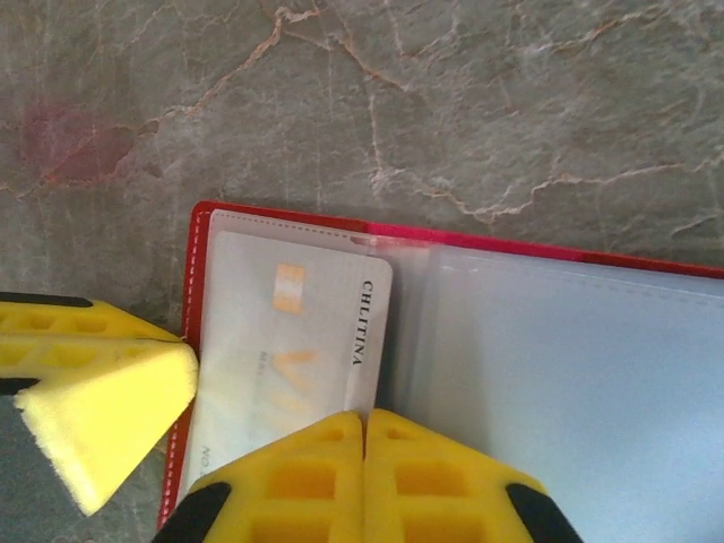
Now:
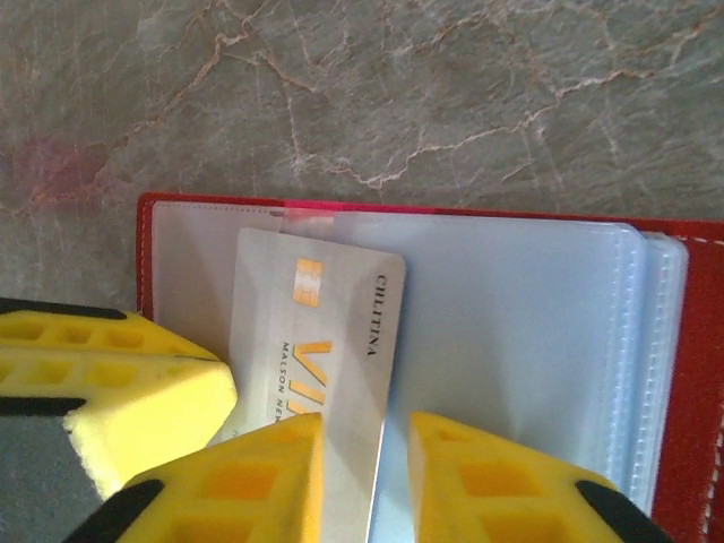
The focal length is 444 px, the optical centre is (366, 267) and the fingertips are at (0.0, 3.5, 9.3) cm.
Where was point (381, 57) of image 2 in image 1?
[505, 55]
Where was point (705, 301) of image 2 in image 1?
out of view
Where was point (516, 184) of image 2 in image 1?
[691, 241]
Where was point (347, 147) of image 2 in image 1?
[449, 166]
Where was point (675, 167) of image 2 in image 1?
out of view
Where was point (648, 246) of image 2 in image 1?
out of view
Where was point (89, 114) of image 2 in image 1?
[112, 91]
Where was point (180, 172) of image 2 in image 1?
[222, 172]
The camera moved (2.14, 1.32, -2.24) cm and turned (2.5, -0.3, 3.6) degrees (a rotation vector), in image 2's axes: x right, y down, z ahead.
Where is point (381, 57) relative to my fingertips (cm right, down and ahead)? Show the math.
Same point in image 1: (505, 55)
Lens distortion: small
Without the rotation = (505, 55) rotated by (-2.5, 0.3, -3.6) degrees = (492, 70)
Shift in x = 492 − 381 = 111 px
Pixels from centre = 492 − 366 = 126 px
Depth = (focal length × move right − pixels from centre × move ahead) ÷ shift = (444 × 2.14 − 126 × (-2.24)) ÷ 111 = (950.16 − (-282.24)) ÷ 111 = 1232.4 ÷ 111 = 11.1 cm
Right of the camera = (x − centre x) × depth ÷ focal length = (381 − 366) × 11.1 ÷ 444 = 0.4 cm
Down from the camera = (y − centre y) × depth ÷ focal length = (57 − 267) × 11.1 ÷ 444 = -5.2 cm
From the fingertips = (right, down, depth) − fingertips = (0.4, -5.2, 11.1) − (0.0, 3.5, 9.3) = (0.4, -8.7, 1.8) cm
Between the fingers? no
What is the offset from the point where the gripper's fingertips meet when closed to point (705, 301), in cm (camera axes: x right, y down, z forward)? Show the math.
Same point in image 1: out of view, so can't triangulate
Estimated depth ≈ 7.5 cm
Right of the camera = (x − centre x) × depth ÷ focal length = (705 − 366) × 7.5 ÷ 444 = 5.7 cm
Down from the camera = (y − centre y) × depth ÷ focal length = (301 − 267) × 7.5 ÷ 444 = 0.6 cm
From the fingertips = (right, down, depth) − fingertips = (5.7, 0.6, 7.5) − (0.0, 3.5, 9.3) = (5.7, -2.9, -1.8) cm
Between the fingers? no
